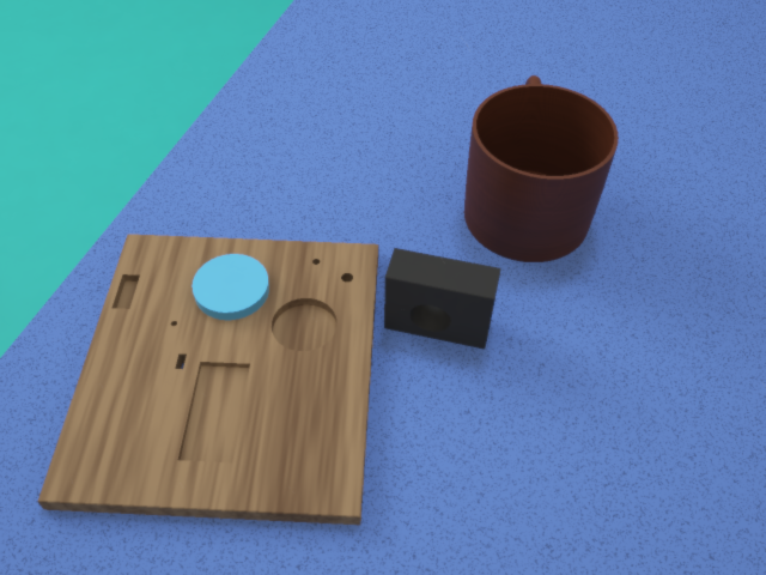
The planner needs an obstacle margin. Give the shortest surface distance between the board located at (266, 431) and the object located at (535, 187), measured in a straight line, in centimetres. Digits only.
7.1

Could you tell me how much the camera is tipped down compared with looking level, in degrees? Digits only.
51

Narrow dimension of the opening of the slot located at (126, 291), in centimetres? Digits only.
1.2

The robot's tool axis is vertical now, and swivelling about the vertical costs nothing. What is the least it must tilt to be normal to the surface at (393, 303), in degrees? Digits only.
90

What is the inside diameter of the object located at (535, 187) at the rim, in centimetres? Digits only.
9.3

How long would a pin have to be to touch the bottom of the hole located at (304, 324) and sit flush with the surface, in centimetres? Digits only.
0.8

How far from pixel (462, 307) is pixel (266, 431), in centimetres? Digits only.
14.2

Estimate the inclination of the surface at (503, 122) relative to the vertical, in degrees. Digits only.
1

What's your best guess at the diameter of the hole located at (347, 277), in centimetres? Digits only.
0.8

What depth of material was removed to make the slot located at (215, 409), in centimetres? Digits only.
0.5

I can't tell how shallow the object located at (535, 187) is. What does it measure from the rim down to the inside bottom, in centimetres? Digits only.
7.9

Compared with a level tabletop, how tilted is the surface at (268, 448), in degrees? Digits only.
0

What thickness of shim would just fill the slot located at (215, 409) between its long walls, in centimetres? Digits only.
3.2

